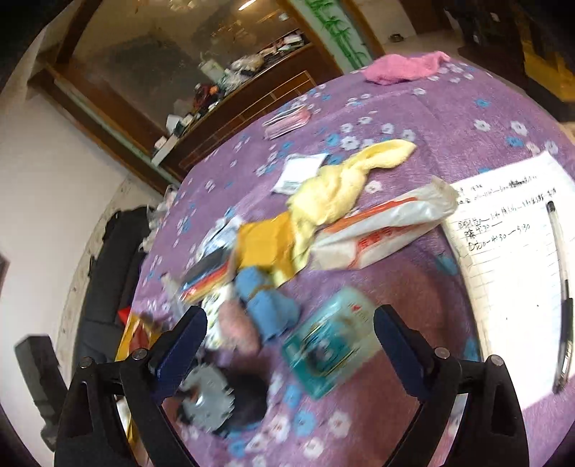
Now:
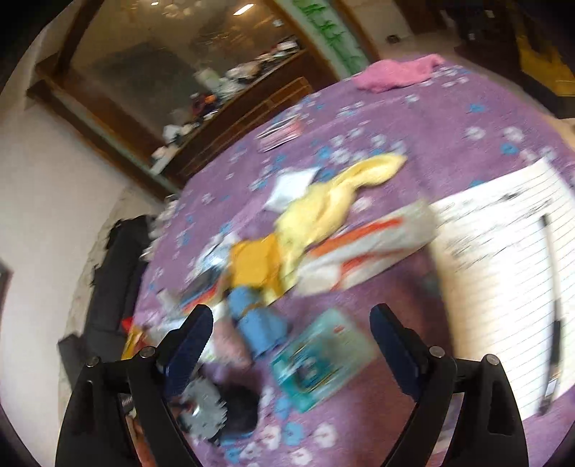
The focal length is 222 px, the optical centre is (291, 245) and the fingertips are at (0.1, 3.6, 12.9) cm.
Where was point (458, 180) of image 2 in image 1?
[467, 167]
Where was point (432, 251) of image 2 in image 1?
[446, 231]
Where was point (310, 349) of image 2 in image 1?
[325, 330]
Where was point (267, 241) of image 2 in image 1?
[277, 222]
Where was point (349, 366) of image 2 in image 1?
[367, 346]
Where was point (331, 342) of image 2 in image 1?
[348, 321]
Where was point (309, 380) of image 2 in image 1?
[325, 363]
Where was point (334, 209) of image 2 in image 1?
[347, 189]
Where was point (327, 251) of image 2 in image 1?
[341, 229]
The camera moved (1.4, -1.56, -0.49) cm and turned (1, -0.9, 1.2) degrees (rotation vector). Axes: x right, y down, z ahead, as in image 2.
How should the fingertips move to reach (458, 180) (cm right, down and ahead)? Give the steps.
Match in image 1: (467, 167)
Lens distortion: too large to triangulate
Depth ≈ 15.4 cm
Right of the camera ≈ 15.2 cm
Down from the camera ≈ -5.9 cm
Offset = (right, down, depth) − fingertips = (15.2, -5.9, 15.4) − (0.1, 3.6, 12.9) = (15.1, -9.5, 2.5) cm
Between the fingers? no
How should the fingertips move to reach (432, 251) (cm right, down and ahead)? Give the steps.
Match in image 1: (446, 231)
Lens distortion: too large to triangulate
Depth ≈ 14.1 cm
Right of the camera ≈ 10.4 cm
Down from the camera ≈ 0.5 cm
Offset = (right, down, depth) − fingertips = (10.4, 0.5, 14.1) − (0.1, 3.6, 12.9) = (10.3, -3.1, 1.2) cm
Between the fingers? no
